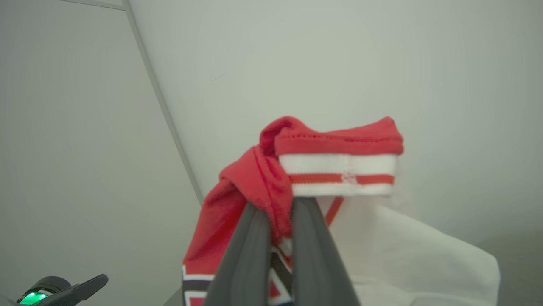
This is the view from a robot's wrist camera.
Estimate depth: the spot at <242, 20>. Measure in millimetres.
671 millimetres

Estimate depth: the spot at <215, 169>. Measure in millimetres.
910 millimetres

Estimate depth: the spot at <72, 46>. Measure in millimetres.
648 millimetres

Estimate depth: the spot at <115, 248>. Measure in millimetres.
692 millimetres

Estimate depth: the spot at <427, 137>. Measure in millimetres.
524 millimetres

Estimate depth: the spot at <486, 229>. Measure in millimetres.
515 millimetres

